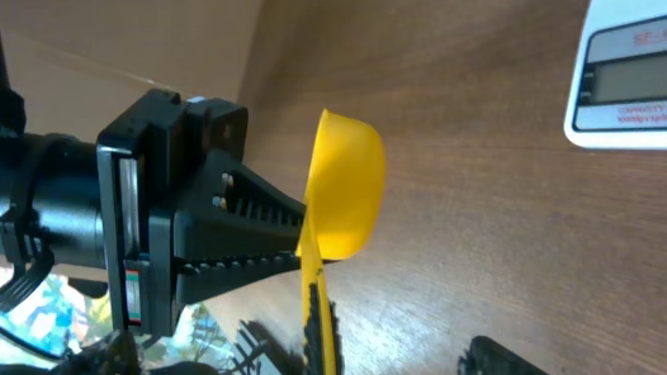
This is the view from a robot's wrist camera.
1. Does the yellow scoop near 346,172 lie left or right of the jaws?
right
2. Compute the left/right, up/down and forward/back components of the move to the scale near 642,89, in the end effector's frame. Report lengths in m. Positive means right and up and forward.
[+0.169, +0.038, +0.140]
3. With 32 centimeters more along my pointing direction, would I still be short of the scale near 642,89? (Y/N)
N.
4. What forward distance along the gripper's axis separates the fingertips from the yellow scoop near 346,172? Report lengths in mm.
76
